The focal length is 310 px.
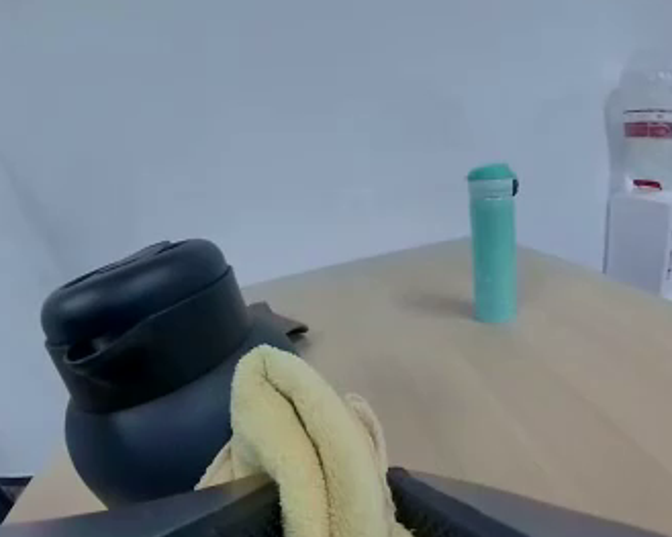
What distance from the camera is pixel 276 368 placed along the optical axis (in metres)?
0.092

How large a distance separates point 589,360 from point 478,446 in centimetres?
19.8

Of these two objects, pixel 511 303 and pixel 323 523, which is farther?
pixel 511 303

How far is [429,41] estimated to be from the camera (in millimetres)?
867

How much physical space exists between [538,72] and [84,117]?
1.505m

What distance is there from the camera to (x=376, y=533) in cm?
7.2

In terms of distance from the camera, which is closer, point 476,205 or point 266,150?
point 476,205

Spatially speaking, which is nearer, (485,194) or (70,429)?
(70,429)

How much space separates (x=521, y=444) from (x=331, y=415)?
238mm

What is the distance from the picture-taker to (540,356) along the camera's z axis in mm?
333

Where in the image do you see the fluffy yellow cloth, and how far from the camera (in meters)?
(321, 497), 0.078 meters

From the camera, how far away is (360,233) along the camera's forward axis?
3.301 feet

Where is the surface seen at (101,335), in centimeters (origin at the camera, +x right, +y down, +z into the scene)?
(-8.6, 2.2, 9.7)

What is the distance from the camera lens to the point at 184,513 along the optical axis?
0.194 ft

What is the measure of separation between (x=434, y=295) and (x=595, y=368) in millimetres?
331

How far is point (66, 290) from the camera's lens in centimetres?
10.2

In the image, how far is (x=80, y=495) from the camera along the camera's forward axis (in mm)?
250

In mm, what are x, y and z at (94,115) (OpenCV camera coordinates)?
(-764, -516, 830)
